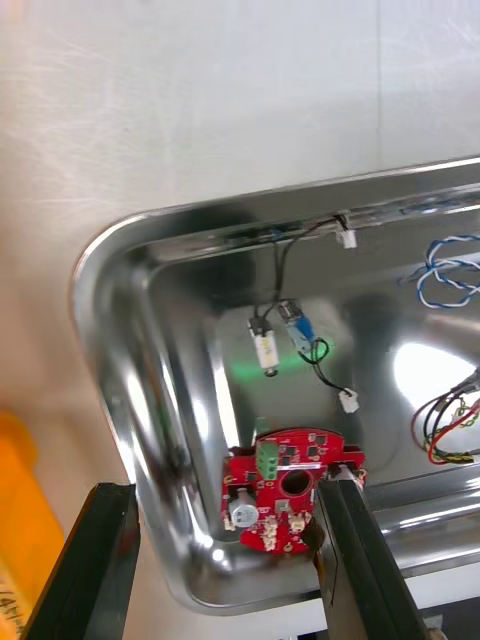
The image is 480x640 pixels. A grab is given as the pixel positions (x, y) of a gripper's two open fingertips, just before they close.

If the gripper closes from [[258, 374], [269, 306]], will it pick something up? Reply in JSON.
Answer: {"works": true}

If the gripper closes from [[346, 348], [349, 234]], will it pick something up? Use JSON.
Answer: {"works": false, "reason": "misses"}

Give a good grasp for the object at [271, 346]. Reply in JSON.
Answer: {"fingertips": [[234, 346], [293, 337]]}

